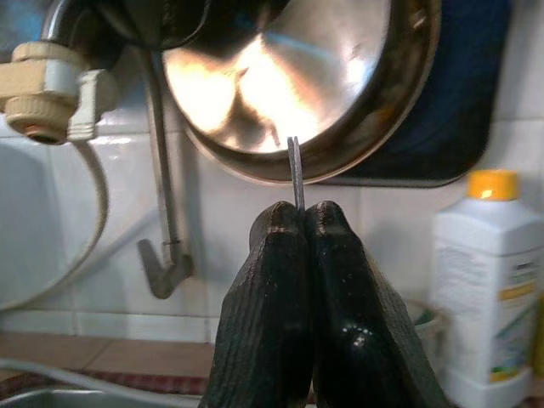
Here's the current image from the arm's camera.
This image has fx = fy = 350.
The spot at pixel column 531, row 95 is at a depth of 0.355 meters.
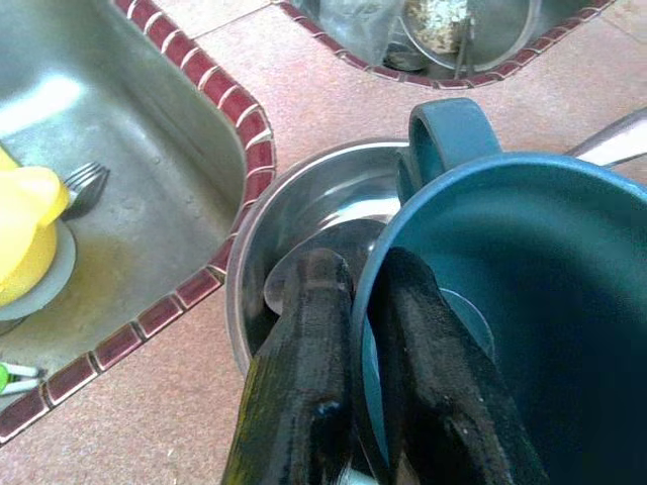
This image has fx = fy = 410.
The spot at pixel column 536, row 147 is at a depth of 0.226 meters.
